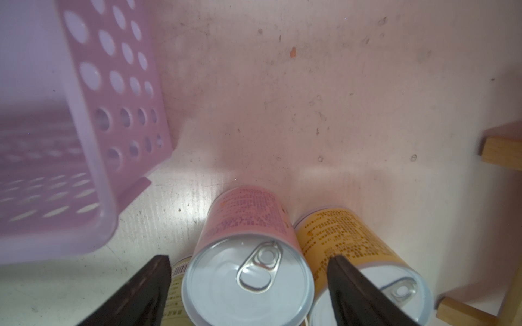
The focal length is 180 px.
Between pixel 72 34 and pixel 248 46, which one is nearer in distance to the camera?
pixel 72 34

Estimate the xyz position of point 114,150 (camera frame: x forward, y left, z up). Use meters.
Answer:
(0.078, 0.059, 0.005)

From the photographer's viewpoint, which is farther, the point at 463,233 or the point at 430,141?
the point at 463,233

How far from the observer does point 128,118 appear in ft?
0.305

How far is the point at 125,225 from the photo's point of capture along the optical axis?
0.162 metres

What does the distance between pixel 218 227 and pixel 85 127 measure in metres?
0.075

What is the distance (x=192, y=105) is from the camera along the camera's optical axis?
0.137 meters

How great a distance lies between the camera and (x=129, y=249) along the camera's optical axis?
0.550 ft

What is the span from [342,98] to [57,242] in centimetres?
17.4

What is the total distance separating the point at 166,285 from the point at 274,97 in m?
0.128

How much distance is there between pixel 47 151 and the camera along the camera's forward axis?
14.0cm

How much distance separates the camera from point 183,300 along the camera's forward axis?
106 mm

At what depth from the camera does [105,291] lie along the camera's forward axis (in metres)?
0.179

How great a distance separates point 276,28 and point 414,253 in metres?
0.224

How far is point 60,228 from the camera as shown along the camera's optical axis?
69 mm

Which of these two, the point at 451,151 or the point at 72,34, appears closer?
the point at 72,34

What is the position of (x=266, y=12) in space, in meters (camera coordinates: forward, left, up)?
(0.124, -0.009, 0.095)

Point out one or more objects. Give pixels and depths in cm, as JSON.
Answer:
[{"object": "pink-labelled can", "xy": [247, 223], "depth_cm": 10.5}, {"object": "yellow can", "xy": [344, 234], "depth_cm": 13.1}]
